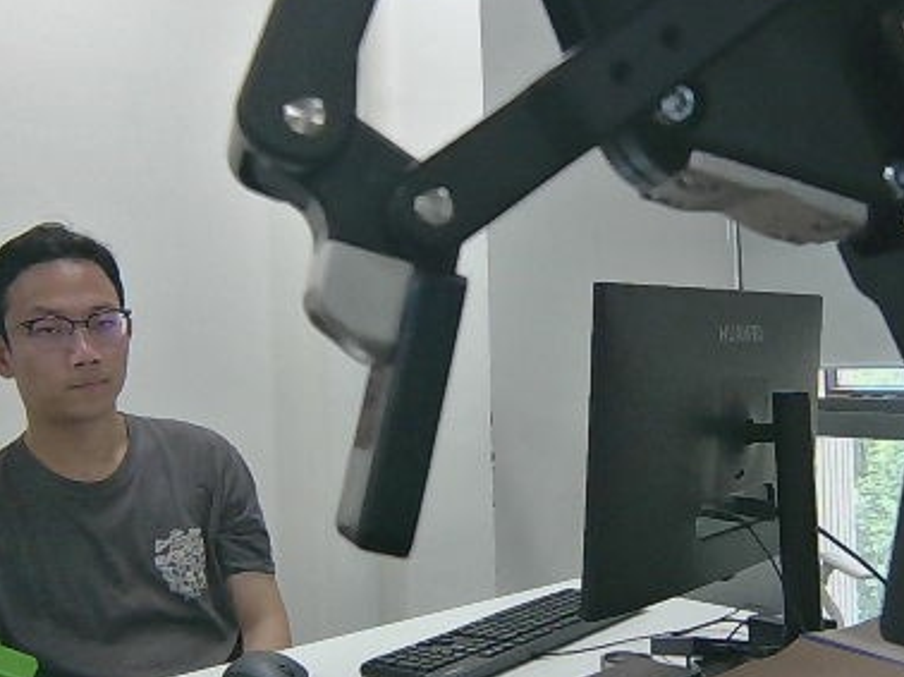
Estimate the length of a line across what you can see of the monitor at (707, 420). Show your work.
Physical span ≈ 32.0 cm
Endpoints: (701, 588), (712, 289)
Apparent span = √((712 - 701)² + (588 - 289)²) = 299 px
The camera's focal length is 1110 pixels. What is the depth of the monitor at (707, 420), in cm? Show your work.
Depth = focal length × physical span / apparent span = 1110 × 32.0 / 299 = 118.8 cm
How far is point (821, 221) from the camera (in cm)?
16.2
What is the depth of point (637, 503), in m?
1.075
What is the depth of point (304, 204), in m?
0.137
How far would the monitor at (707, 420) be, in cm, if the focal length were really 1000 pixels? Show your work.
Depth = focal length × physical span / apparent span = 1000 × 32.0 / 299 = 107.0 cm
